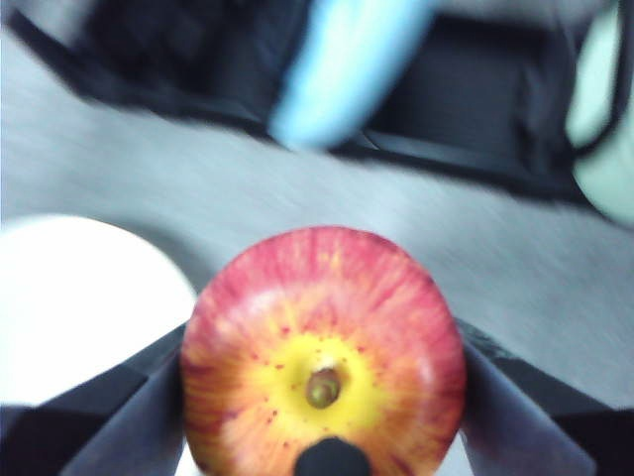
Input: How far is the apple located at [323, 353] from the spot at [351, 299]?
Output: 0.012 metres
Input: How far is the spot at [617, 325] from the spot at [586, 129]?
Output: 0.105 metres
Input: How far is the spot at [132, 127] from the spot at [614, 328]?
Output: 0.324 metres
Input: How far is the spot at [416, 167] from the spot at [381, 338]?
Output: 0.201 metres
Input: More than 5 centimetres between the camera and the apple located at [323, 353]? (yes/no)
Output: Yes
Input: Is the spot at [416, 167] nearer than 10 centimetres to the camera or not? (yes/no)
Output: No
